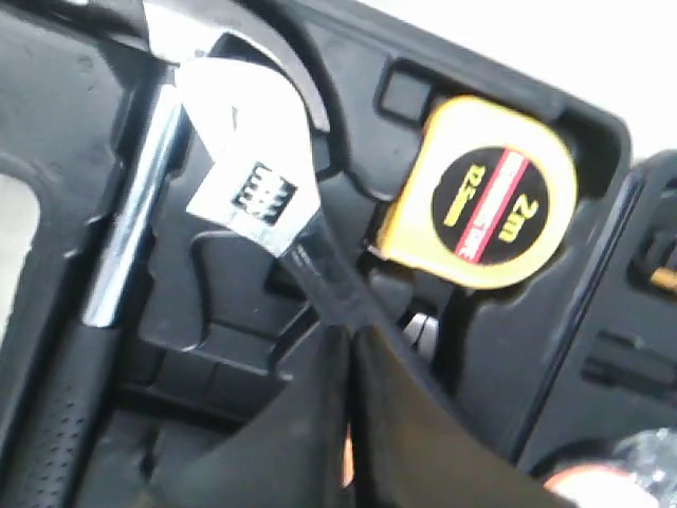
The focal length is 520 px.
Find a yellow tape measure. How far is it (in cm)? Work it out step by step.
Location: (480, 216)
Edges: (450, 279), (524, 115)
Size in the image = √((524 − 450)² + (279 − 115)²) = 180 px
Physical size ≈ 6.1 cm
Distance from the camera = focal length × physical size ÷ size in the image = 520 × 6.1 ÷ 180 = 17.6 cm
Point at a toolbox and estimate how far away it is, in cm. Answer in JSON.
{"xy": [67, 116], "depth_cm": 16.4}
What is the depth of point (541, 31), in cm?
20.0
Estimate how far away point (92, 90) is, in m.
0.164
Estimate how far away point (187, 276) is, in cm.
18.0
